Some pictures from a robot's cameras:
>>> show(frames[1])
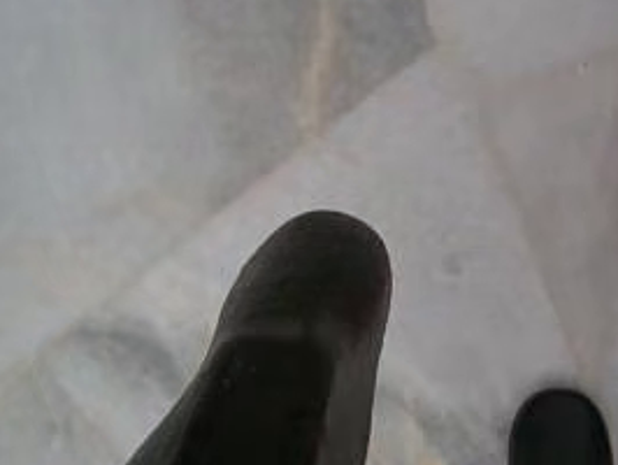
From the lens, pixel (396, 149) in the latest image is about 67.3 cm away.
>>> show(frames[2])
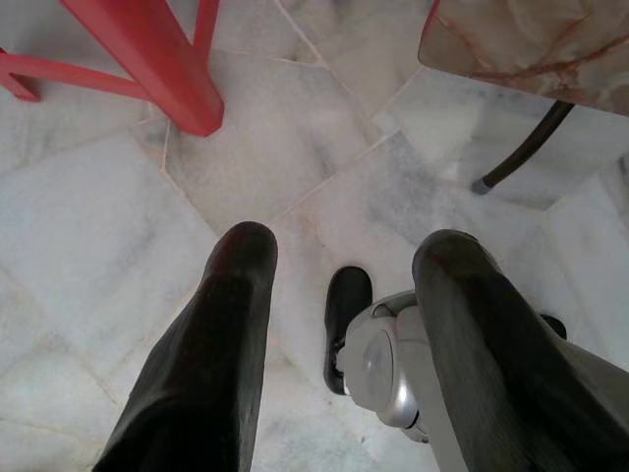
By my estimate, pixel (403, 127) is 66.3 cm from the camera.
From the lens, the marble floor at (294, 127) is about 65.9 cm away.
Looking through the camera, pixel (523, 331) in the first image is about 64.5 cm away.
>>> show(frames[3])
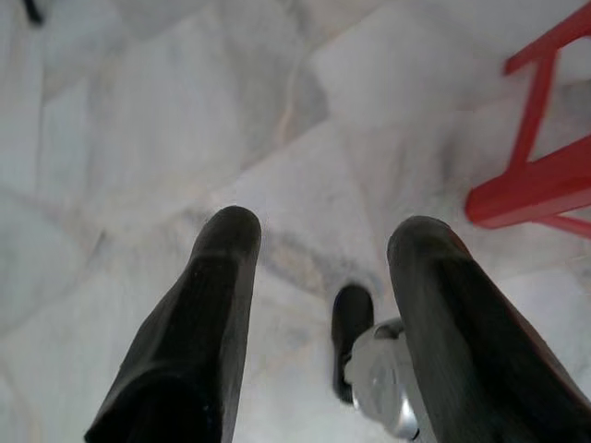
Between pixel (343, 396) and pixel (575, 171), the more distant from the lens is pixel (343, 396).
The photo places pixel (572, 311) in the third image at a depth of 66.0 cm.
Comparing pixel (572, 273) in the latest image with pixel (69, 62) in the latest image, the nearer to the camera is pixel (572, 273) in the latest image.
